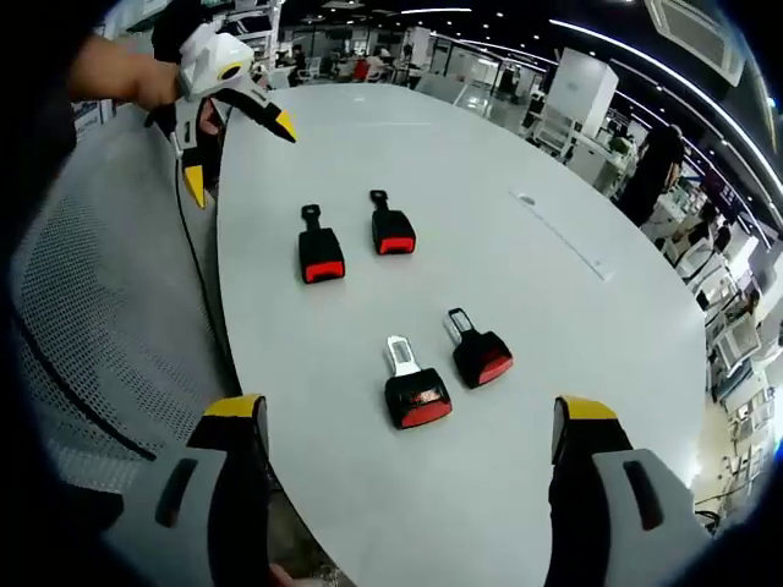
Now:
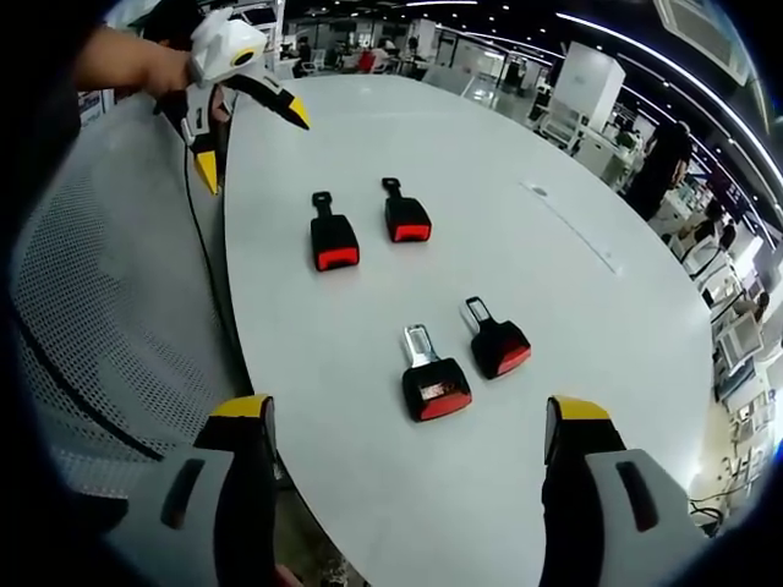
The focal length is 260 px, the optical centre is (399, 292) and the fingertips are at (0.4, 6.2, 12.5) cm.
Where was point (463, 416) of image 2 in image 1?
[444, 424]
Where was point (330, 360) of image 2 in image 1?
[316, 370]
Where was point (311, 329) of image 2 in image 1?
[298, 341]
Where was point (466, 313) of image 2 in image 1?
[449, 324]
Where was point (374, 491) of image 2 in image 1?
[359, 500]
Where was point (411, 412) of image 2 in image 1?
[393, 420]
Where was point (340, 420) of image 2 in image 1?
[324, 429]
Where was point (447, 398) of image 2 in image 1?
[427, 406]
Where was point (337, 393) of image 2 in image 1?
[321, 402]
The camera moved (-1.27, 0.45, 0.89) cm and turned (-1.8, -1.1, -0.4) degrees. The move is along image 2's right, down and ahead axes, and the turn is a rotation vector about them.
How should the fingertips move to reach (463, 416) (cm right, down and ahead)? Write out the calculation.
In image 1: (444, 424)
Lens distortion: too large to triangulate
Depth by eye: about 23.0 cm
Right of the camera: about 6.3 cm
Down from the camera: about 12.2 cm
From the fingertips = (right, down, depth) - fingertips = (6.3, 12.2, 23.0) - (0.4, 6.2, 12.5) = (5.9, 6.0, 10.5) cm
Between the fingers? no
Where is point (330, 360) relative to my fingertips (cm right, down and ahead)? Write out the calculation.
In image 1: (316, 370)
Lens distortion: small
Without the rotation = (316, 370) rotated by (1.8, 1.1, 0.4) degrees = (322, 360)
Shift in x = 322 - 330 = -8 px, too small to triangulate
Depth by eye: about 24.4 cm
Right of the camera: about -6.8 cm
Down from the camera: about 6.7 cm
From the fingertips = (right, down, depth) - fingertips = (-6.8, 6.7, 24.4) - (0.4, 6.2, 12.5) = (-7.2, 0.5, 11.9) cm
Between the fingers? no
